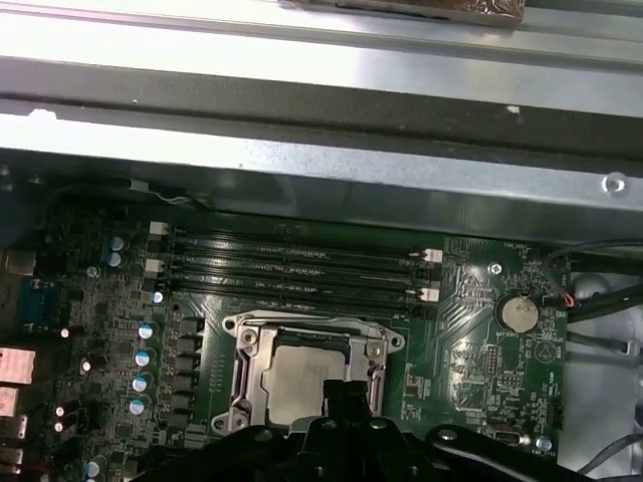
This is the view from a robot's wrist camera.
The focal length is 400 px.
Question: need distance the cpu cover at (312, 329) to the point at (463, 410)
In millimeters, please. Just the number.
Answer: 96

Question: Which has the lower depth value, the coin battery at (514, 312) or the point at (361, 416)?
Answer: point at (361, 416)

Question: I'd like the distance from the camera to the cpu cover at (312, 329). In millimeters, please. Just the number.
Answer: 221

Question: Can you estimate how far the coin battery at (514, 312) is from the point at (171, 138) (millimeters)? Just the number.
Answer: 203

